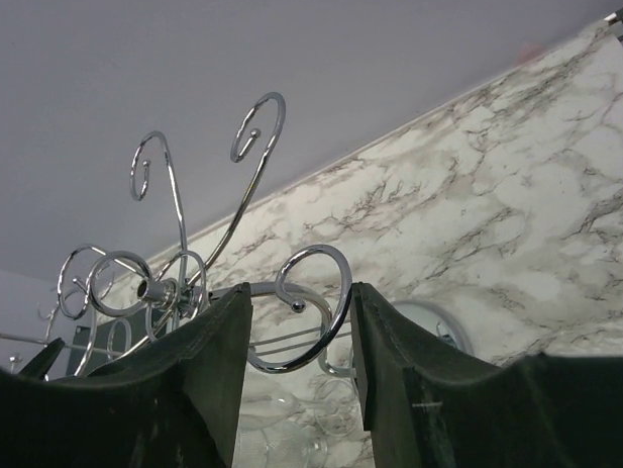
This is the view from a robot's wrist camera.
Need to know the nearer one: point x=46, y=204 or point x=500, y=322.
Point x=500, y=322.
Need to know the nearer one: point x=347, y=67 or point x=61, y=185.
Point x=347, y=67.
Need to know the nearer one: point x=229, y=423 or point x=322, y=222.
Point x=229, y=423.
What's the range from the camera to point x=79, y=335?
~879 millimetres.
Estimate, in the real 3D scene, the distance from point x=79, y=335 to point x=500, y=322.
~866 millimetres.
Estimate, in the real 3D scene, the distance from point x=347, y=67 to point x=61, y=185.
~512 millimetres.
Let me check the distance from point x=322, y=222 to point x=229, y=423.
~515 millimetres.
